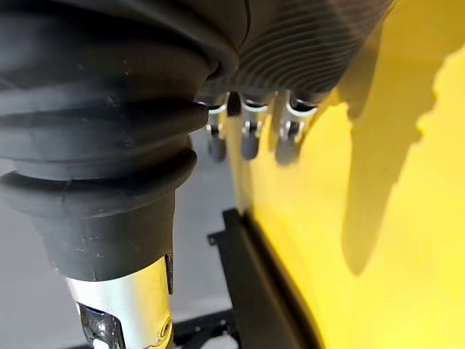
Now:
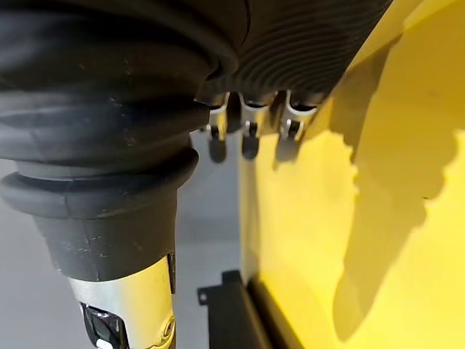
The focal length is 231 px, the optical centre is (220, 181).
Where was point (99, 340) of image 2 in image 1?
on the gripper
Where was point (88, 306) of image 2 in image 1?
on the gripper
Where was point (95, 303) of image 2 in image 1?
on the gripper
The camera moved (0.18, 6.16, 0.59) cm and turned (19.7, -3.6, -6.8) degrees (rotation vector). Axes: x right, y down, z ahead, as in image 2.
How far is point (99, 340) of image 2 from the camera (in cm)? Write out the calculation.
Same point in image 1: it moves with the camera, so can't triangulate
Depth ≈ 8.6 cm
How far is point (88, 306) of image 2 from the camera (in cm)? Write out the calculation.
Same point in image 1: it moves with the camera, so can't triangulate
Depth ≈ 7.9 cm
